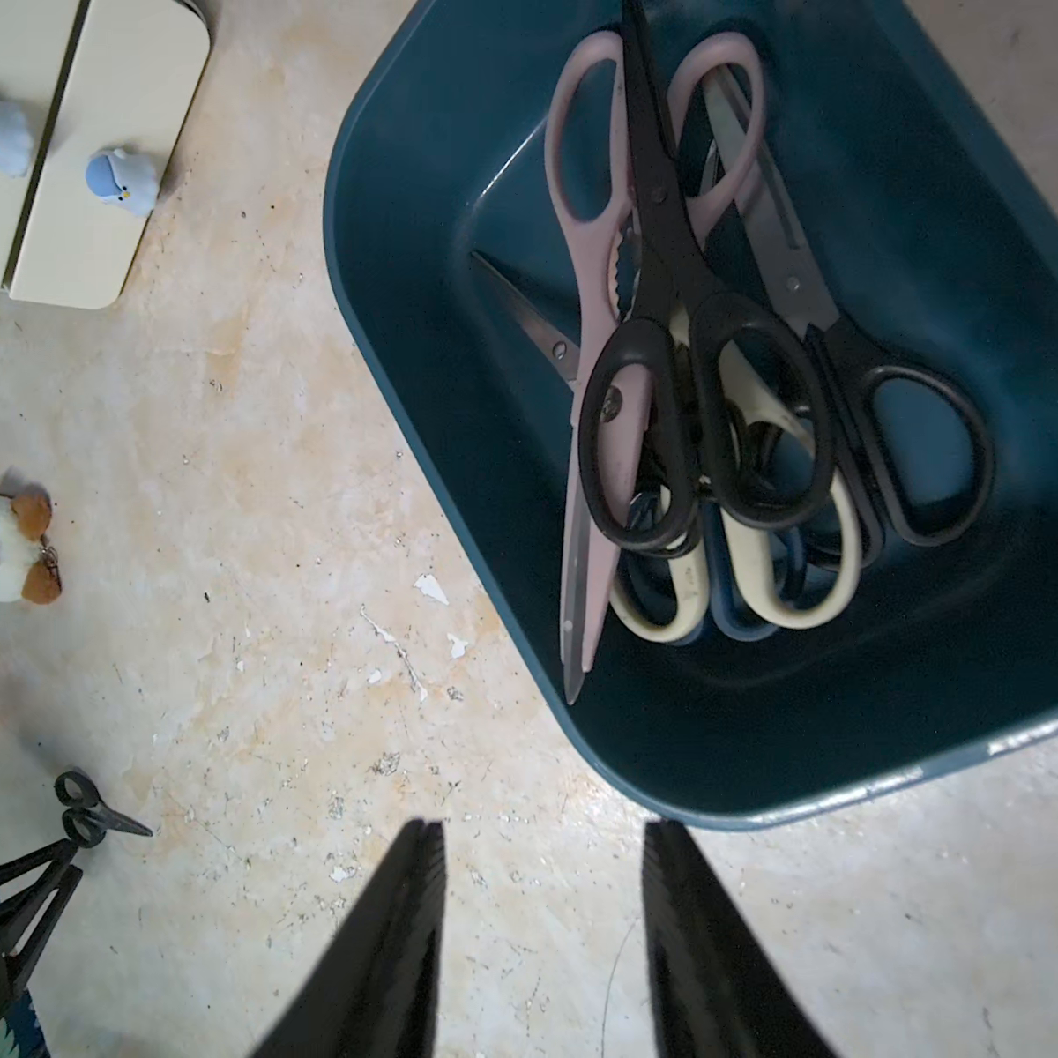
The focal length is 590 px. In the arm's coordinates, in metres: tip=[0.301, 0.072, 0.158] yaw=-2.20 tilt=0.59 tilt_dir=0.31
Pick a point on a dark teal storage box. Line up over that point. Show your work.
Dark teal storage box: pixel (852, 787)
Going straight down, the gripper lands at: (703, 634)
Offset right in the image: about 0.045 m
Offset up in the image: about -0.021 m
Image right, in the arm's axes = (cos(yaw), sin(yaw)) = (cos(-2.20), sin(-2.20)) = (-0.589, -0.808)
Image up, in the arm's axes = (-sin(yaw), cos(yaw)) = (0.808, -0.589)
Move = offset right * image right + offset up * image up = 0.045 * (-0.589, -0.808) + (-0.021) * (0.808, -0.589) = (-0.043, -0.024) m
New position = tip + move = (0.301, 0.072) + (-0.043, -0.024) = (0.258, 0.048) m
Distance to move = sqrt((-0.043)^2 + (-0.024)^2) = 0.049 m
Already lined up (within 0.02 m)? 0.049 >= 0.02, so no
